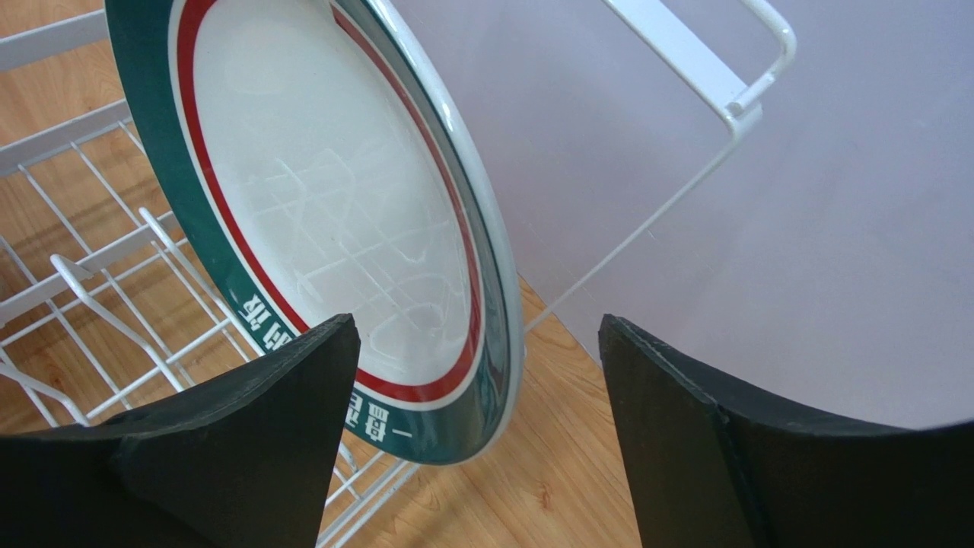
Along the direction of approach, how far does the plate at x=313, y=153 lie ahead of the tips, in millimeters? Still 56 mm.
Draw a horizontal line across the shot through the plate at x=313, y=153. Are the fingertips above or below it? In the shot, the fingertips are below the plate at x=313, y=153.
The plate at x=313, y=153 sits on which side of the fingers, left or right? Left, that's it.
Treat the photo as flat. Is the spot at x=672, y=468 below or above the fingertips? The spot at x=672, y=468 appears below the fingertips in the photo.
